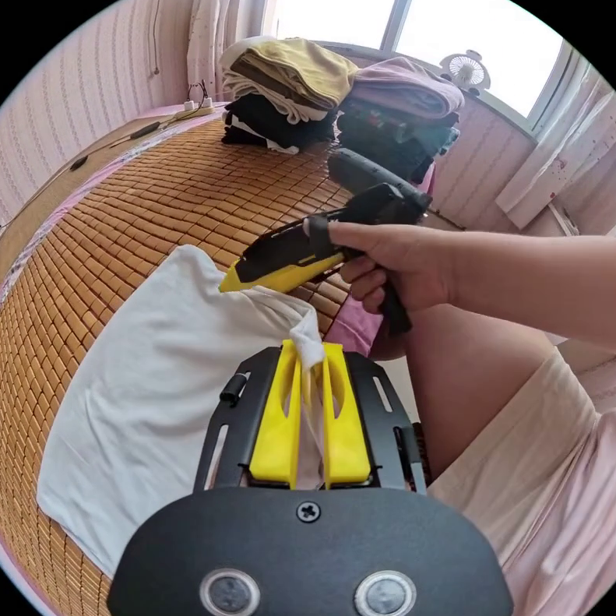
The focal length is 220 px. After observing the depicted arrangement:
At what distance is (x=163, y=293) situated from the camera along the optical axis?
0.28 meters

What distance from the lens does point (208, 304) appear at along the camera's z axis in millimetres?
273

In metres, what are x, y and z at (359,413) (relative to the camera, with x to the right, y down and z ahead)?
(0.019, 0.040, 0.075)

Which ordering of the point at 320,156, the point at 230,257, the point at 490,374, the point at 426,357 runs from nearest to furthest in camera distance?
1. the point at 490,374
2. the point at 426,357
3. the point at 230,257
4. the point at 320,156

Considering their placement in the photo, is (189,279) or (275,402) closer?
(275,402)

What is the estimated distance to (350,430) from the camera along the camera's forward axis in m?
0.07

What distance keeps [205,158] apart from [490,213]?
1823 millimetres

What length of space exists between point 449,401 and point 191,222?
501mm

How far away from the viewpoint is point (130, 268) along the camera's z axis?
0.32 meters

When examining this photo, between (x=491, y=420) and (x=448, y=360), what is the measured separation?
0.09 metres

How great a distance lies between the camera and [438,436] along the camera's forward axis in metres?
0.21

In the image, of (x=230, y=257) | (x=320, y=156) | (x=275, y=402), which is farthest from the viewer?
(x=320, y=156)

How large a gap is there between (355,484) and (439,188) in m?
1.86

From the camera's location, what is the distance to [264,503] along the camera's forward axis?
0.134ft

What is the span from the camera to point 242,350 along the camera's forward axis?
246 millimetres

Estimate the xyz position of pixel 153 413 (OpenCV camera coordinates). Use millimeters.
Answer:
(-184, 115, 200)

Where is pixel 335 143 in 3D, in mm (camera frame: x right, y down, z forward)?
(81, -545, 615)

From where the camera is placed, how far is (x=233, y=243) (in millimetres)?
349

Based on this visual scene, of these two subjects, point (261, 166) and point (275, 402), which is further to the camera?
point (261, 166)

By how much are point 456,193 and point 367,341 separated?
167.5 cm

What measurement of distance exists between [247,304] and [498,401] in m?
0.32

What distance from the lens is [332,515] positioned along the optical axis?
0.04 metres

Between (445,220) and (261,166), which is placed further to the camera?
(445,220)
